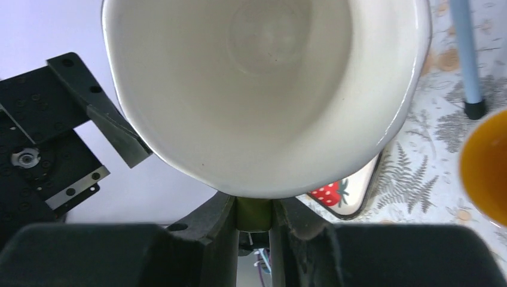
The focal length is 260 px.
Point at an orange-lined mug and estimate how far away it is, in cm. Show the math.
Location: (483, 158)
Endpoints: (483, 119), (483, 213)
Size in pixels = 213 - 119 = 94 px
Actual size ≈ 6.7 cm
Depth = focal length * actual size / size in pixels = 260 * 6.7 / 94 = 18.5 cm
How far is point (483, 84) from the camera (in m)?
0.279
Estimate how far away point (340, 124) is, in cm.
9.2
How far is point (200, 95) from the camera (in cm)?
10.5
